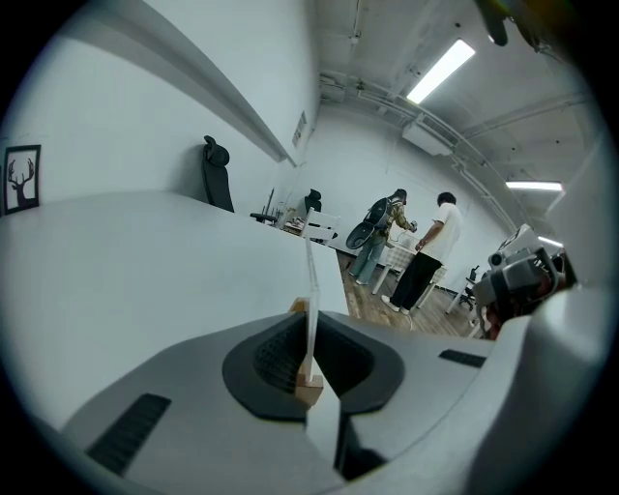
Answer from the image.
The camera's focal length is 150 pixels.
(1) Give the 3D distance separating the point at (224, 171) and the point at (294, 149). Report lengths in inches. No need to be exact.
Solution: approx. 57 in
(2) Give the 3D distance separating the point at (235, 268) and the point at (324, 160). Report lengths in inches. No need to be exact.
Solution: approx. 111 in
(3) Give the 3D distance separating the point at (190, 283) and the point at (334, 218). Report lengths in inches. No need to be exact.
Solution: approx. 44 in
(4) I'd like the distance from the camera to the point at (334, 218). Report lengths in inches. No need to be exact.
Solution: approx. 47 in
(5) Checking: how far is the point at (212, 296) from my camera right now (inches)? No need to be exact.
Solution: approx. 7 in
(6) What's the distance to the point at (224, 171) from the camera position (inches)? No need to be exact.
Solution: approx. 37 in
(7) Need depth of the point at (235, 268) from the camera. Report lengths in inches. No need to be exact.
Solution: approx. 10 in
